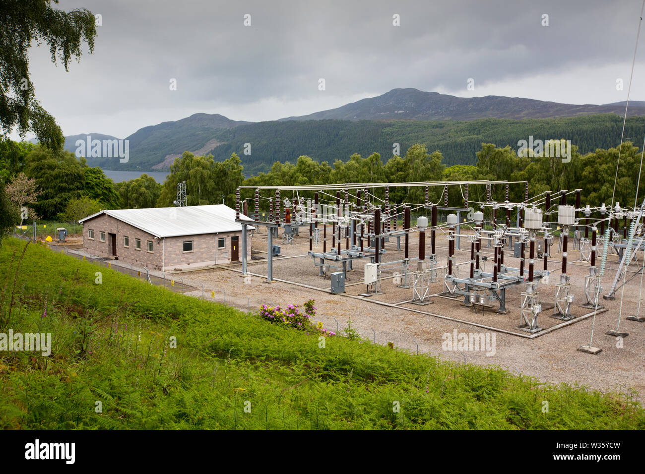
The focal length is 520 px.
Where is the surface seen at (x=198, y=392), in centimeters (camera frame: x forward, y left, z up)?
(815, 196, -246)

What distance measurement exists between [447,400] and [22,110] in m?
14.6

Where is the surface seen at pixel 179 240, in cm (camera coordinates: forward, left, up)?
(3269, 903, -24)

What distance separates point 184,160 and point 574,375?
181 feet

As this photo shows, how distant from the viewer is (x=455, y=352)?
1747cm

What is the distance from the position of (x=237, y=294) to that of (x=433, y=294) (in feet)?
32.6

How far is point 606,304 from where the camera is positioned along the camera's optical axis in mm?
24344

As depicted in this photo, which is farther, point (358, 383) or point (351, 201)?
point (351, 201)

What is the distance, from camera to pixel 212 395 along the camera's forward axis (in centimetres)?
817

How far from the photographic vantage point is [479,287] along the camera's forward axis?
25.5 m

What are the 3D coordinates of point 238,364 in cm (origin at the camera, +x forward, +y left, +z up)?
(1238, 202, -305)

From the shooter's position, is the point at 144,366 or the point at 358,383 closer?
the point at 144,366

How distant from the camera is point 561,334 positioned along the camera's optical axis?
19.9 m

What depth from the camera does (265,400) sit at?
8578 millimetres

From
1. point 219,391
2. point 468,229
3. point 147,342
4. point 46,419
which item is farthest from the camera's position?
point 468,229

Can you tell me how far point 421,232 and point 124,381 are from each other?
1955 centimetres

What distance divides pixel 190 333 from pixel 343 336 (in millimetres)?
5649

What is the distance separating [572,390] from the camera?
12125 mm

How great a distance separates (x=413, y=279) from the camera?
28.5 metres

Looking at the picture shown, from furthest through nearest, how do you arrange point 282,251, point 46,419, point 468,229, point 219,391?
point 468,229 → point 282,251 → point 219,391 → point 46,419

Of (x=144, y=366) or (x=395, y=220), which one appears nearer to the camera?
(x=144, y=366)
